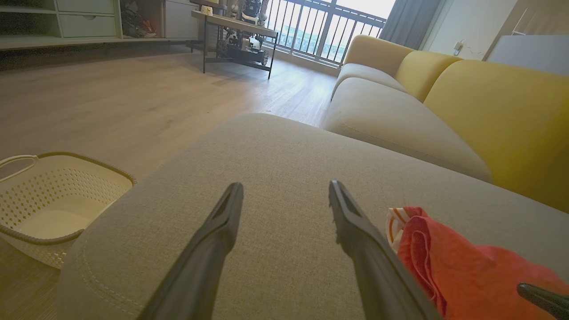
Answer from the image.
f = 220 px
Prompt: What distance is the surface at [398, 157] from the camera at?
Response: 0.48 meters

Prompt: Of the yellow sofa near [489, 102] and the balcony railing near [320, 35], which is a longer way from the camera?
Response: the balcony railing

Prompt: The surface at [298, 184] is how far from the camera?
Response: 0.32 meters

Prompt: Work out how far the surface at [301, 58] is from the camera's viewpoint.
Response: 3.71 meters

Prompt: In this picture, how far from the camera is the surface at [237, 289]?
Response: 0.20 meters

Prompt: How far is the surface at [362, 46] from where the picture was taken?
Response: 2.63 meters

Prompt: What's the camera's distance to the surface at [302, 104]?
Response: 1.94 meters

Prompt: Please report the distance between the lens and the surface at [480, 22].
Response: 1.70 meters

